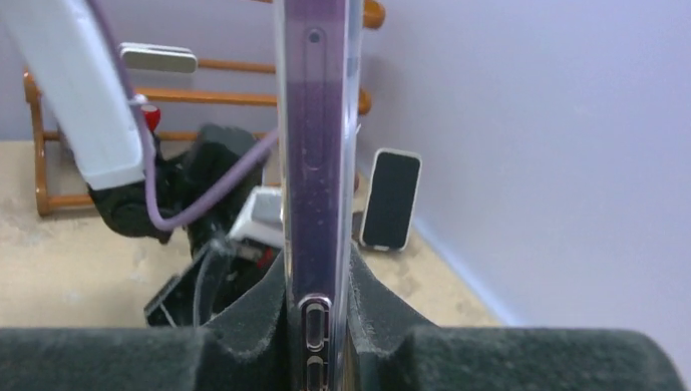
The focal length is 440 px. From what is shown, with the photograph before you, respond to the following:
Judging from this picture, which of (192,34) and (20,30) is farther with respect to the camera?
(192,34)

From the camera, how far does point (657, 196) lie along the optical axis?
49.0cm

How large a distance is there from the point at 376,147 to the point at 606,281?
1.520 feet

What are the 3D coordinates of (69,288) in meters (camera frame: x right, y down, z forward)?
(-0.307, 0.103, 0.465)

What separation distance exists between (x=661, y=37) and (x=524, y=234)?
0.280 meters

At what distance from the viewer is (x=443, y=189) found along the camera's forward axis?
74.1 cm

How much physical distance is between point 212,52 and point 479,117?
0.447 meters

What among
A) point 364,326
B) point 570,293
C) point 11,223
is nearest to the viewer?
point 364,326

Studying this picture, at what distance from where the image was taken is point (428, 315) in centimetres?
60.4

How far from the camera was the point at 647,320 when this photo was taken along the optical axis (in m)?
0.508

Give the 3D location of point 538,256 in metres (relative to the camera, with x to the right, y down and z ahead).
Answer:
(0.266, 0.084, 0.612)

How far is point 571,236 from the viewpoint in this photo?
57.1cm

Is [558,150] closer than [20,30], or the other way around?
[20,30]

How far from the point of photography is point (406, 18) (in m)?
0.769

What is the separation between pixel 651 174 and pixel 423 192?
0.350 meters

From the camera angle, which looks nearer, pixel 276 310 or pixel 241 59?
pixel 276 310

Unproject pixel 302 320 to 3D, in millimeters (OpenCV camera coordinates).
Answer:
(-8, 24, 81)

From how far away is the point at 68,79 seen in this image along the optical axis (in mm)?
314

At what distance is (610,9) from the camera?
51.0 centimetres

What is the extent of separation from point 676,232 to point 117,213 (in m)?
0.567

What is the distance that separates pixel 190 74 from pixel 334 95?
675 mm

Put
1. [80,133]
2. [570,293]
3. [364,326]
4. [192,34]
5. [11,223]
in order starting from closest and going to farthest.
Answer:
[364,326]
[80,133]
[11,223]
[570,293]
[192,34]

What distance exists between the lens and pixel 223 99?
605 millimetres
